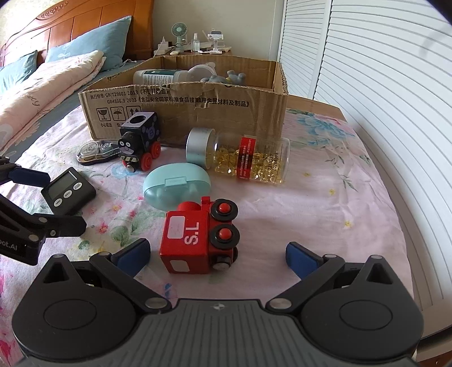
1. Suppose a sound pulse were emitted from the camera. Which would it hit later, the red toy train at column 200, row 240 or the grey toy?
The grey toy
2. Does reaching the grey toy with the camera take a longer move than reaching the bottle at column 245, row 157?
Yes
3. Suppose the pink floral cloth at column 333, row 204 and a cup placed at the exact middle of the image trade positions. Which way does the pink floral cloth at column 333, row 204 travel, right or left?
Left
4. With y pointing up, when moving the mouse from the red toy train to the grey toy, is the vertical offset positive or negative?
Positive
